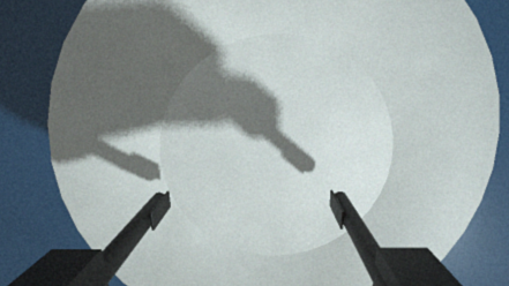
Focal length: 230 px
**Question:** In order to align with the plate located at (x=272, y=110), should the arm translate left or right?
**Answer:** right

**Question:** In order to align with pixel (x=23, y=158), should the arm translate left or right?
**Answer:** left

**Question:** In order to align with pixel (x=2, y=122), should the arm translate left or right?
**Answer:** left

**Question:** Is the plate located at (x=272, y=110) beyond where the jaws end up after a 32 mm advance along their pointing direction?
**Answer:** no

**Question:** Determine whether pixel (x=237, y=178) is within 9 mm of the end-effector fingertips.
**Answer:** no

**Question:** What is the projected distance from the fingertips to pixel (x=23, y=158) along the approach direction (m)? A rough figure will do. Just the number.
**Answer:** 0.02

